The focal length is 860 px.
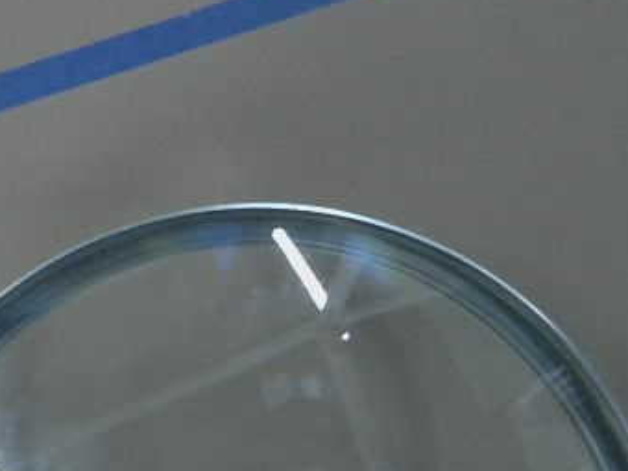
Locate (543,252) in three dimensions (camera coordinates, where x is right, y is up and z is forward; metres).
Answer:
(0.062, -0.004, 0.241)

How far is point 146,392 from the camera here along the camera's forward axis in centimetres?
21.9

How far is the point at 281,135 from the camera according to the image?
0.23m

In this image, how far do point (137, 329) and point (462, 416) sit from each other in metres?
0.09

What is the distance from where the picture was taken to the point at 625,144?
0.805ft

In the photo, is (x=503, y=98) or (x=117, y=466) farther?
(x=503, y=98)

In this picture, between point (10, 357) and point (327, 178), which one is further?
point (327, 178)

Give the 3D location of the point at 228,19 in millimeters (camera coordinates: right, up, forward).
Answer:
(-23, 59, 230)

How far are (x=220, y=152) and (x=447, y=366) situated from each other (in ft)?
0.27

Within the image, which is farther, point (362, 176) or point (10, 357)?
point (362, 176)

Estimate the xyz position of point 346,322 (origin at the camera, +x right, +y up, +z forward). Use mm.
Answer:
(8, -22, 225)

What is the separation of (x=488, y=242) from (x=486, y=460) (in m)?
0.06

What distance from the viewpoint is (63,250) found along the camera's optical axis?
0.725 ft

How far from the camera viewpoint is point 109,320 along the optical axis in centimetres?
21.7

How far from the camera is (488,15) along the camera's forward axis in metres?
0.24

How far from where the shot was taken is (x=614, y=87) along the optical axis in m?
0.25

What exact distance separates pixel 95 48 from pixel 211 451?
0.11 metres

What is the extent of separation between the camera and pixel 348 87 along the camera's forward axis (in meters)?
0.23

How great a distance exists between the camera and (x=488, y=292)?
0.691 ft

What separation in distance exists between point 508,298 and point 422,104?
0.195ft

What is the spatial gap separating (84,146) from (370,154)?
77mm
